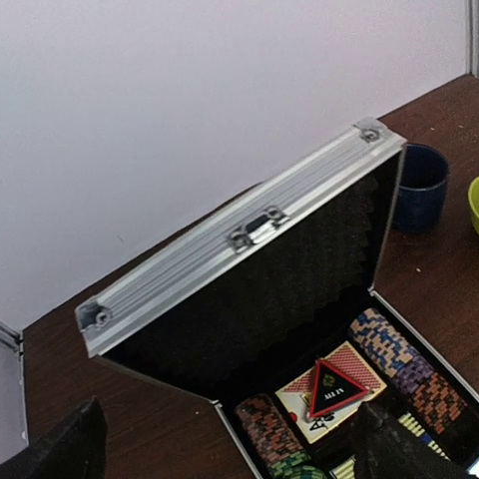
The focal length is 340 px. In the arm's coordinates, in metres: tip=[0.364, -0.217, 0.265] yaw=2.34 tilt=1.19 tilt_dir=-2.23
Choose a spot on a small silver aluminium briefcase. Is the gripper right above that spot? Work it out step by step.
Small silver aluminium briefcase: pixel (233, 309)
Going straight down, the gripper lands at: (311, 469)
Offset right in the picture: about -0.026 m
Offset up in the picture: about 0.096 m
Picture right, in the arm's axes = (cos(yaw), sin(yaw)) = (cos(2.34), sin(2.34)) = (-0.696, 0.718)
Picture up, in the arm's axes = (-sin(yaw), cos(yaw)) = (-0.718, -0.696)
Move = offset right * picture right + offset up * picture up = -0.026 * (-0.696, 0.718) + 0.096 * (-0.718, -0.696) = (-0.051, -0.085) m
Goal = tip + move = (0.364, -0.217) + (-0.051, -0.085) = (0.313, -0.302) m
Length of the move = sqrt((-0.051)^2 + (-0.085)^2) = 0.099 m
Lined up (within 0.02 m)? 0.099 >= 0.02, so no
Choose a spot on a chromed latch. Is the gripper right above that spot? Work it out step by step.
Chromed latch: pixel (263, 227)
Going straight down, the gripper lands at: (311, 469)
Offset right in the picture: about 0.015 m, after correcting for the viewing angle (in raw pixels, the point is left of the landing spot)
Offset up in the picture: about 0.087 m
Picture right, in the arm's axes = (cos(yaw), sin(yaw)) = (cos(2.34), sin(2.34)) = (-0.696, 0.718)
Picture up, in the arm's axes = (-sin(yaw), cos(yaw)) = (-0.718, -0.696)
Move = offset right * picture right + offset up * picture up = 0.015 * (-0.696, 0.718) + 0.087 * (-0.718, -0.696) = (-0.073, -0.050) m
Goal = tip + move = (0.364, -0.217) + (-0.073, -0.050) = (0.291, -0.267) m
Length of the move = sqrt((-0.073)^2 + (-0.050)^2) = 0.088 m
Lined up (within 0.02 m)? 0.088 >= 0.02, so no
